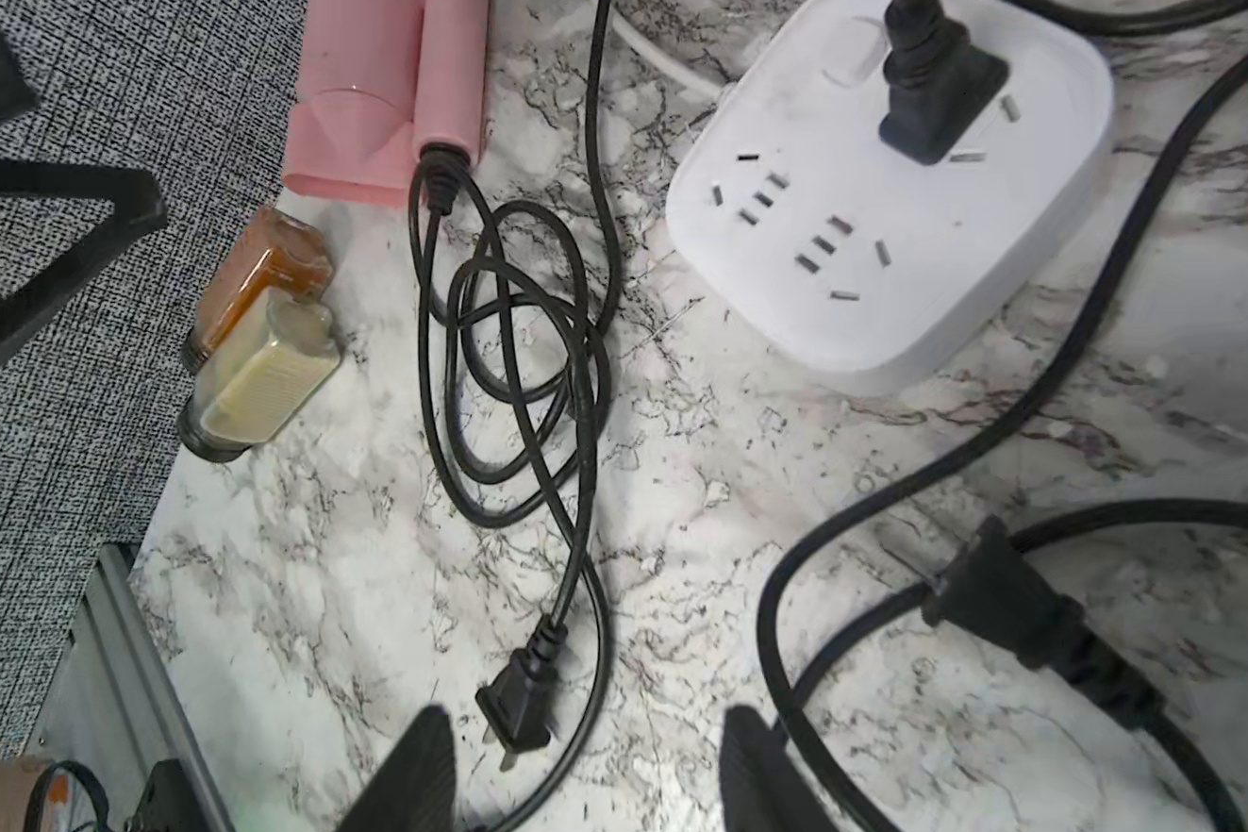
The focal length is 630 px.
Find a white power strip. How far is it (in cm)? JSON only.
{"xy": [867, 254], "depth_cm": 16.8}
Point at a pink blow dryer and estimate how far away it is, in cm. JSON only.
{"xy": [395, 18], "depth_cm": 32.3}
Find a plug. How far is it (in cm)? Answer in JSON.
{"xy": [514, 702], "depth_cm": 22.0}
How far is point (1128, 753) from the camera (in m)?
0.140
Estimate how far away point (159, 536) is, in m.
0.462
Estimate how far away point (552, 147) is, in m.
0.299
